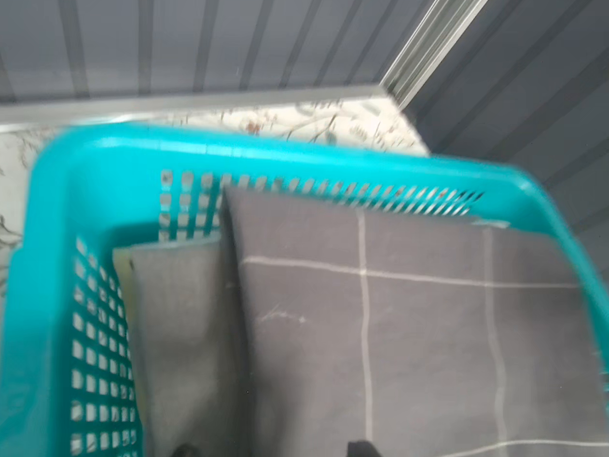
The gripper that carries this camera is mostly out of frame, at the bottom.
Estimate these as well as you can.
Distance and direction, both horizontal and vertical, from the gripper's aim to the teal basket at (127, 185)? Answer: Shift it 72 millimeters left and 51 millimeters up.
